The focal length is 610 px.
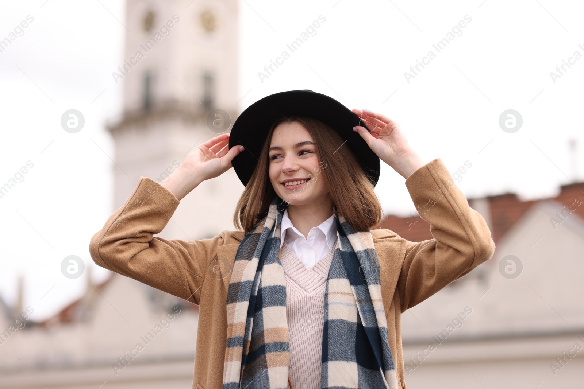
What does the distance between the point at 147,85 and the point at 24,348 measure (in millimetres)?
17356

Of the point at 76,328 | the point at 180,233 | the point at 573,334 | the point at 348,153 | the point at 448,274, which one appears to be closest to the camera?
the point at 448,274

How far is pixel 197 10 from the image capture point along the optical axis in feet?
109

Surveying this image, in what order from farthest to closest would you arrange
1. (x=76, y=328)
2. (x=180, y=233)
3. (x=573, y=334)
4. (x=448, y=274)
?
(x=180, y=233), (x=76, y=328), (x=573, y=334), (x=448, y=274)

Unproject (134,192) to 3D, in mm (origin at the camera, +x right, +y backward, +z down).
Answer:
(-644, -2471, -9)

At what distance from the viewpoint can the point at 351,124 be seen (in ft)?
8.63

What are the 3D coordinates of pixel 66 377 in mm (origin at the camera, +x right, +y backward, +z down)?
(-7004, -18797, 5684)

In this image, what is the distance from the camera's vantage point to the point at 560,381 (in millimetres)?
12312

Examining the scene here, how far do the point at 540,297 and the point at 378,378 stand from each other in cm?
1191

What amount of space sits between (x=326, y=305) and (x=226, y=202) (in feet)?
100

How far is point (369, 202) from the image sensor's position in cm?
257

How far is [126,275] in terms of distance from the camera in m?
2.42

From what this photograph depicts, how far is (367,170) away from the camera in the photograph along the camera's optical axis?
9.03 feet

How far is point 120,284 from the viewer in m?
19.8

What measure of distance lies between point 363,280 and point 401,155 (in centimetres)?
53

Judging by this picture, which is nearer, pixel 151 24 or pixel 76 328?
pixel 76 328

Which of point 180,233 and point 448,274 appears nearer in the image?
point 448,274

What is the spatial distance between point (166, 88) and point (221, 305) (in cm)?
3143

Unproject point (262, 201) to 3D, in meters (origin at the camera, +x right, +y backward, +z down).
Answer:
(-0.13, -2.73, 0.03)

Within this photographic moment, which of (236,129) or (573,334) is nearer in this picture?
(236,129)

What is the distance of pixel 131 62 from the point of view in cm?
3155

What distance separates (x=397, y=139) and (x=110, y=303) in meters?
18.7

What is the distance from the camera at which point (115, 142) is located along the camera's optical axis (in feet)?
108
